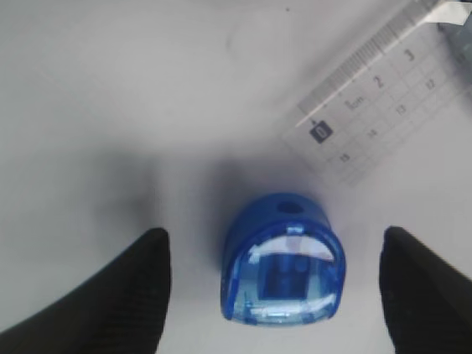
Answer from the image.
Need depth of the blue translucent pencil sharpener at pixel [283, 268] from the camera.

0.118 metres.

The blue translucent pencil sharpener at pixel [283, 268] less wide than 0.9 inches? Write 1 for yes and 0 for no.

0

